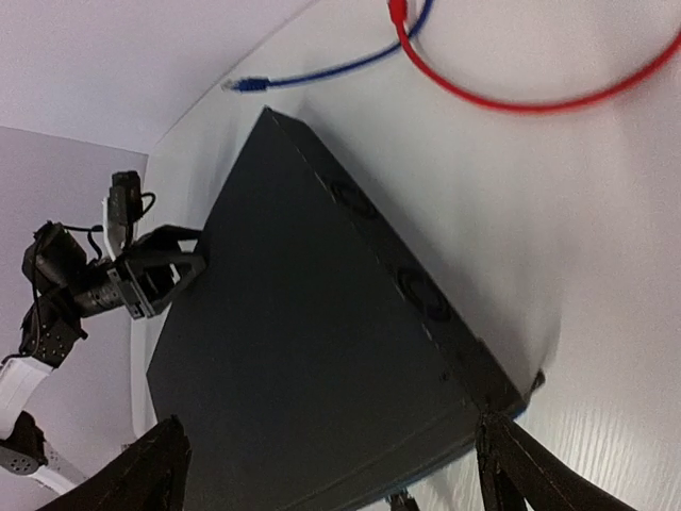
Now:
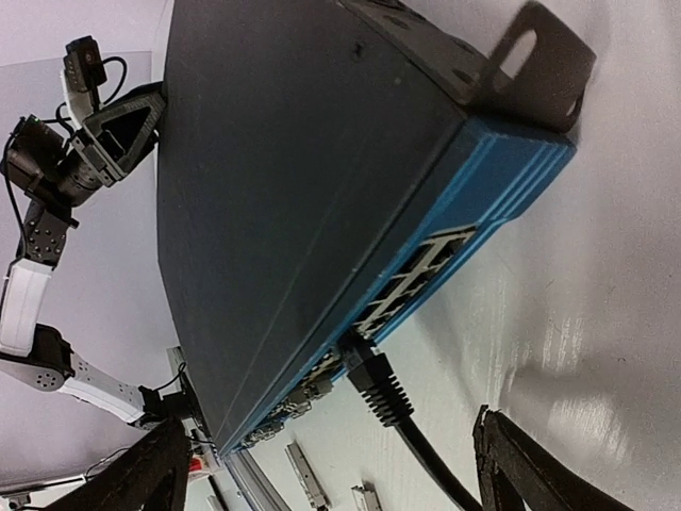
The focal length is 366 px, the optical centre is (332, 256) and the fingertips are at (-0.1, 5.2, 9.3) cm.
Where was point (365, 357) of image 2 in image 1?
[405, 500]
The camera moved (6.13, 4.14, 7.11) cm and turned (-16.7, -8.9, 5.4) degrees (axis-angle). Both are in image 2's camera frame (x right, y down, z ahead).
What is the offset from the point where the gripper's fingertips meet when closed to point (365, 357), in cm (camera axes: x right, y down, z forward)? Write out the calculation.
Match in image 1: (405, 500)
Lens distortion: too large to triangulate
Estimated depth ≈ 10.6 cm
Right of the camera = (x − centre x) × depth / focal length = (365 − 332) × 10.6 / 366 = 1.0 cm
Down from the camera = (y − centre y) × depth / focal length = (357 − 256) × 10.6 / 366 = 2.9 cm
Offset = (right, down, depth) − fingertips = (1.0, 2.9, 10.6) − (-0.1, 5.2, 9.3) = (1.1, -2.3, 1.3) cm
Would the fingertips close on that exact spot? no
